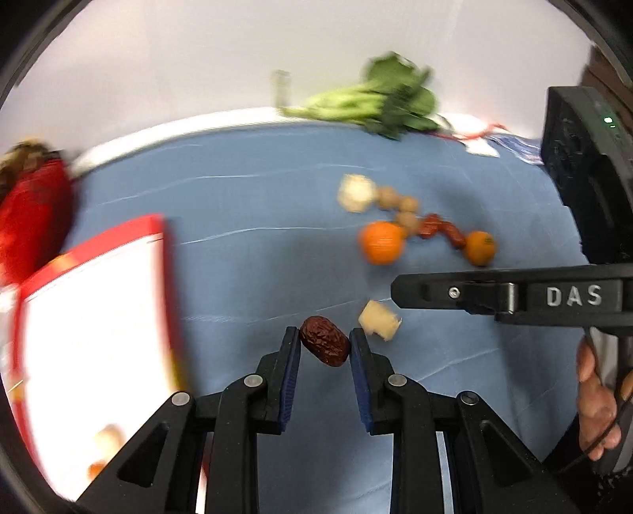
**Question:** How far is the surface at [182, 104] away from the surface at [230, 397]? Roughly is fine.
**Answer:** I'd say 35 centimeters.

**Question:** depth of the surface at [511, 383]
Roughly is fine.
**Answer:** Roughly 14 centimeters.

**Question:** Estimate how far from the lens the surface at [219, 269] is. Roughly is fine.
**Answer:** Maybe 17 centimeters.

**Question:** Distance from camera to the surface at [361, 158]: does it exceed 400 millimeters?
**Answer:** No

